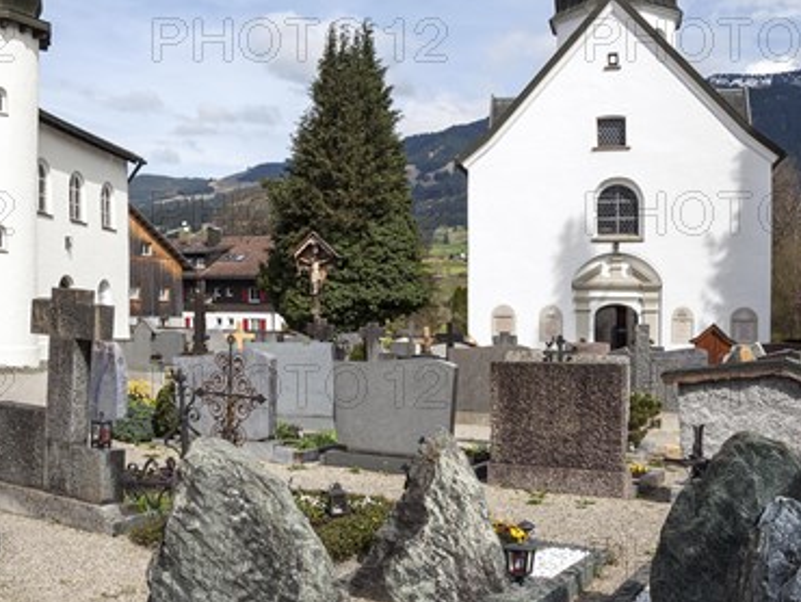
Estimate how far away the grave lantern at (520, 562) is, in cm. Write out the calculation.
Opposite edges: (520, 542), (520, 583)
Actual span ≈ 27.2 cm
Span in pixels = 583 − 542 = 41 px
Focal length ≈ 990 px
Distance from the camera = focal length × actual span / span in pixels = 990 × 27.2 / 41 = 656.8 cm
